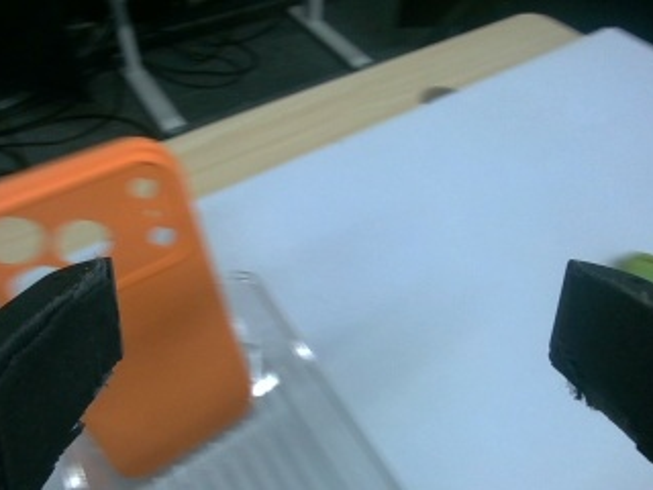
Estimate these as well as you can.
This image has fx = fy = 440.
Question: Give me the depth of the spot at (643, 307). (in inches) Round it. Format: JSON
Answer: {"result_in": 3}

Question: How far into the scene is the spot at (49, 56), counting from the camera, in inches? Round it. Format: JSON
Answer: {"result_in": 47}

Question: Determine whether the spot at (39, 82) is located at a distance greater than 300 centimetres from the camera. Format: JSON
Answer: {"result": false}

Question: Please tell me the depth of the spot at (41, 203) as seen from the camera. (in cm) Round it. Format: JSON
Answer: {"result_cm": 14}

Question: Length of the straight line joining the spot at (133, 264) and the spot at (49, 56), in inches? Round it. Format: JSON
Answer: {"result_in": 54}

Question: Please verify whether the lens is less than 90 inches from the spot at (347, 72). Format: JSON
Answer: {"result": true}

